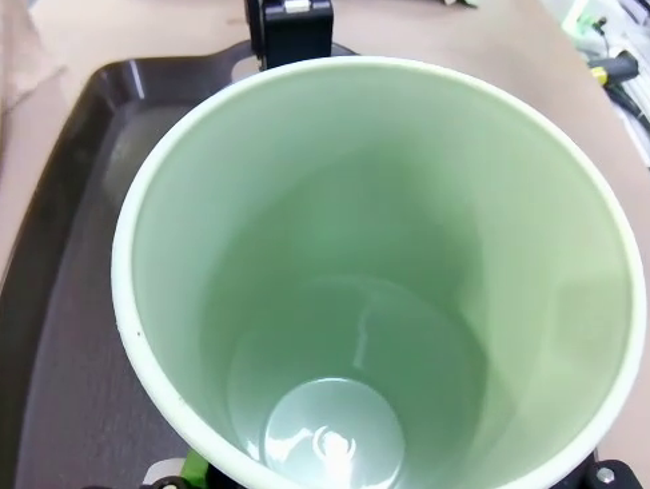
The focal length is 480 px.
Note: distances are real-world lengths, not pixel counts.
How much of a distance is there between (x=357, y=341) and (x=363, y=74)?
0.346 feet

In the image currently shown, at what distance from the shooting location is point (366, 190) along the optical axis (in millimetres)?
137

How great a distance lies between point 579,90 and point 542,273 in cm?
38.2

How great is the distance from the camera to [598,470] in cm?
8.5

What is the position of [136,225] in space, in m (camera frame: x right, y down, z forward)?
(-0.034, -0.004, 0.083)

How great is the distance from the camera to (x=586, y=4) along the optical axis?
27.49 inches

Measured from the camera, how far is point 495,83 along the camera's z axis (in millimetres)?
386

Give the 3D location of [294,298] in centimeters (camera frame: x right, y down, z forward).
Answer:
(-1.0, 1.8, 16.4)

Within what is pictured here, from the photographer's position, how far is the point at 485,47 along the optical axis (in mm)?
422

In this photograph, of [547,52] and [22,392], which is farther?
[547,52]

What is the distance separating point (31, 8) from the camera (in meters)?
0.424

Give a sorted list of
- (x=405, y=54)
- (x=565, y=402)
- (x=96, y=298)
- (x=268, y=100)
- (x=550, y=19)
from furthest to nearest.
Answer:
(x=550, y=19)
(x=405, y=54)
(x=96, y=298)
(x=268, y=100)
(x=565, y=402)

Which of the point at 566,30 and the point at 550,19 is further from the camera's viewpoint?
the point at 566,30

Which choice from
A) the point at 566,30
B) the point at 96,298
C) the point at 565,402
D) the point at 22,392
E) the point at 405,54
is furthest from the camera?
the point at 566,30

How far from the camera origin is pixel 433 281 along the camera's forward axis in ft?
0.490

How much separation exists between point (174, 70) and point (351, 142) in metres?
0.248

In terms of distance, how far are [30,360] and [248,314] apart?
5.58 inches

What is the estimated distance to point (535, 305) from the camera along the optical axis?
4.37 inches

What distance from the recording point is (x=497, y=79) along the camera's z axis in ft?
1.284

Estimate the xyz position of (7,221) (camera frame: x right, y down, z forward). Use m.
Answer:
(-0.201, -0.016, 0.262)

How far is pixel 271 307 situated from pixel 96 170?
0.635 ft

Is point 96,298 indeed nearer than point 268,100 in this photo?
No

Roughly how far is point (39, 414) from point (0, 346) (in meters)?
0.038
